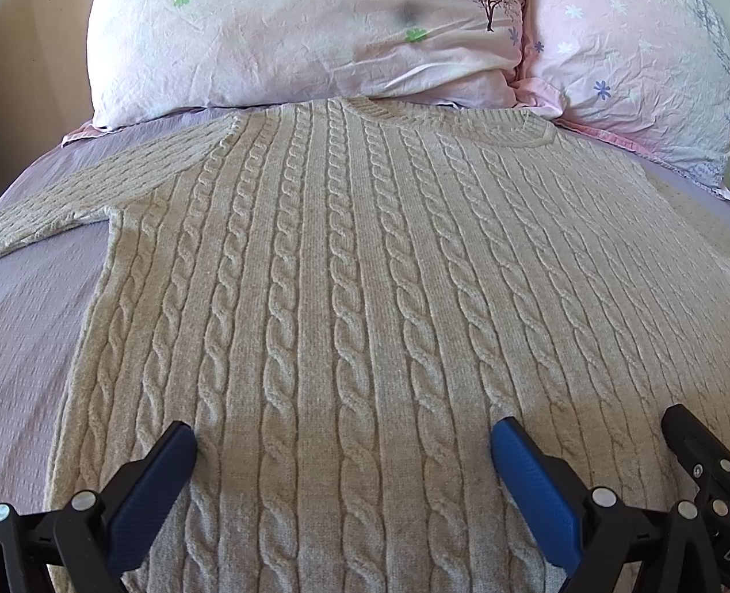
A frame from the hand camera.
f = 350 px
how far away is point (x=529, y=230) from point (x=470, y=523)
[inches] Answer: 6.1 inches.
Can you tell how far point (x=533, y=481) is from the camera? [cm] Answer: 7.7 centimetres.
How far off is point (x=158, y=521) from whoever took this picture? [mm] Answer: 67 millimetres.
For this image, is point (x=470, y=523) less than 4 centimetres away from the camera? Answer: No.
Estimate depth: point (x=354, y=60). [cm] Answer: 28.9 centimetres.
